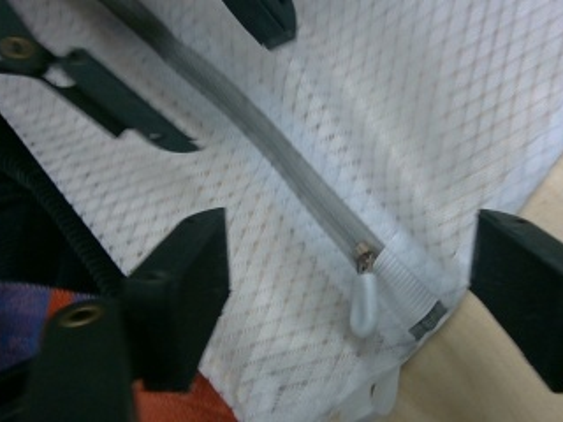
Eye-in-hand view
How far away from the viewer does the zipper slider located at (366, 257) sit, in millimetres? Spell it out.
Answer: one hundred thirty-five millimetres
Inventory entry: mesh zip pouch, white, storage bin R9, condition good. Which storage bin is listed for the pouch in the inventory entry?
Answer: Bin R9
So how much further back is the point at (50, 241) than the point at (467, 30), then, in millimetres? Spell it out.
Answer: ninety-eight millimetres
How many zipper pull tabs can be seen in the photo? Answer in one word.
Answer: One
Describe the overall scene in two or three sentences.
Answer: A white item with a grid-like mesh texture and a grey zipper lies on a light tan surface. Dark gripper parts reach in from the edges of the view. At the lower left there is some dark material along with orange and purple fabric.
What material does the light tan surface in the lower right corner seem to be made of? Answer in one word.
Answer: Wood
